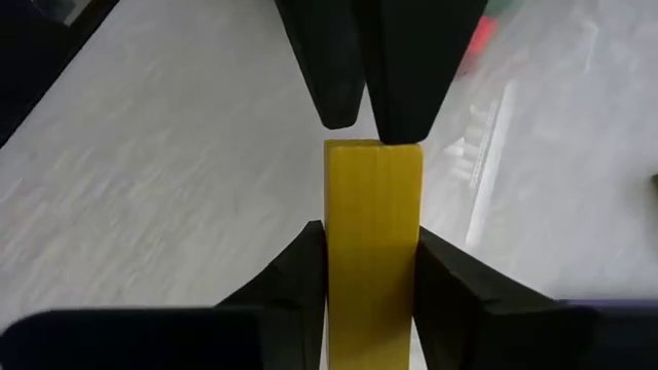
Q: Distance between the long yellow block at 372,247 and point 597,146 please
Give it in mm.
A: 241
Q: checking depth order, the long yellow block at 372,247 or point 210,183 nearer the camera?
A: long yellow block at 372,247
Q: So how far away from us is point 216,14 in this picture, in mm?
A: 289
Q: Need depth of point 545,116 from the camera. Give it in mm.
A: 247
Q: Measure how far point 384,19 and point 584,125 are from each other. Give it in mm.
A: 255
Q: For point 584,125 and point 384,19, whose distance to the camera is larger?
A: point 584,125
Q: How far do you reckon point 545,116 is from point 216,14, in mm?
A: 281
Q: Say the depth of point 597,146. Give it in mm.
A: 238
